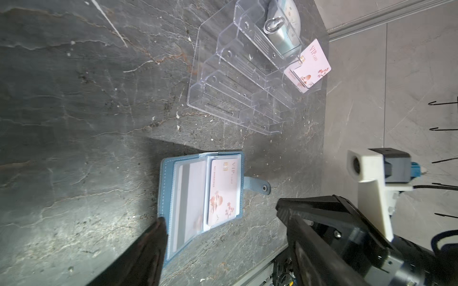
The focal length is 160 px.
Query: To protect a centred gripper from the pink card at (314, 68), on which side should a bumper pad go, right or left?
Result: right
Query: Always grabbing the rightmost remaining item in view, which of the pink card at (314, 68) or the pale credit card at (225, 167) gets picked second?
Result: the pale credit card
